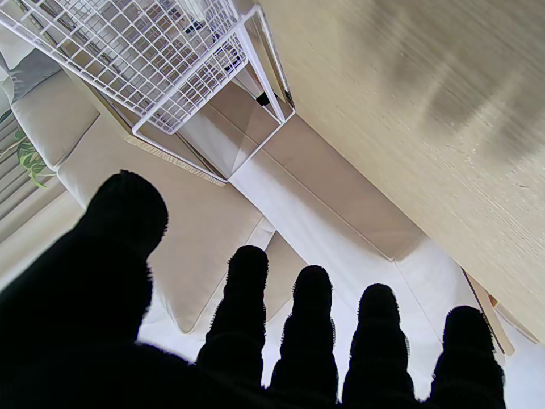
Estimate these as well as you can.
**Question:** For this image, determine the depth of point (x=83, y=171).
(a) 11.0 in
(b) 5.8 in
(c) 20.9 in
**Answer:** c

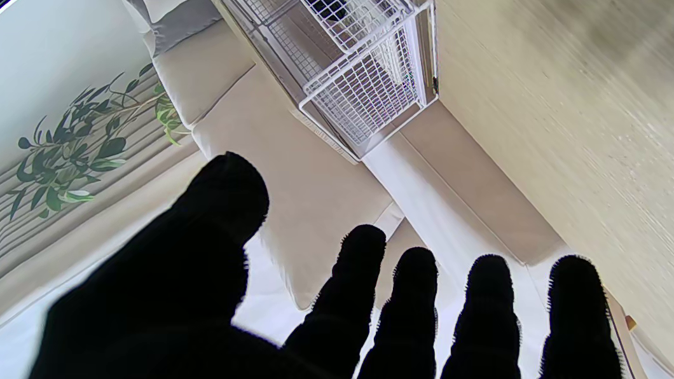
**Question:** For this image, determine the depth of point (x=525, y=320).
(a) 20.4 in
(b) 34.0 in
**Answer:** a

